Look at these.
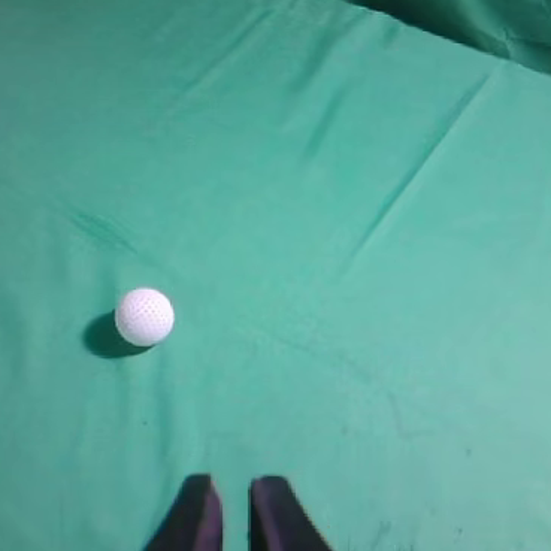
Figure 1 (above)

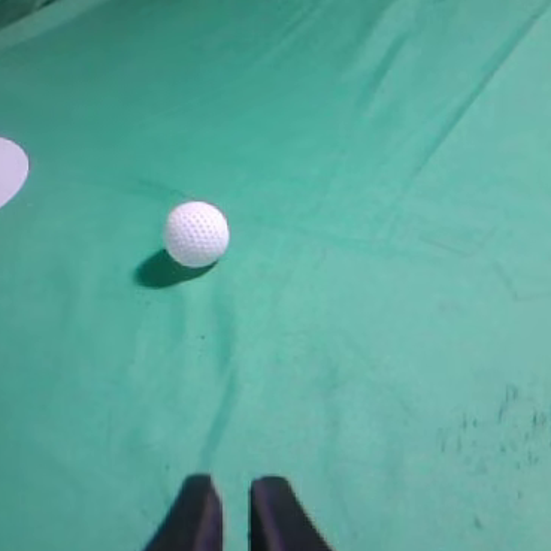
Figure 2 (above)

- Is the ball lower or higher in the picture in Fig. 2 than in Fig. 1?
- Higher.
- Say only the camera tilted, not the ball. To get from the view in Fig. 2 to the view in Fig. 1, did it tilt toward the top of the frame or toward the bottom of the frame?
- Toward the top of the frame.
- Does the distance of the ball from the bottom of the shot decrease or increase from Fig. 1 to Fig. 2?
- Increase.
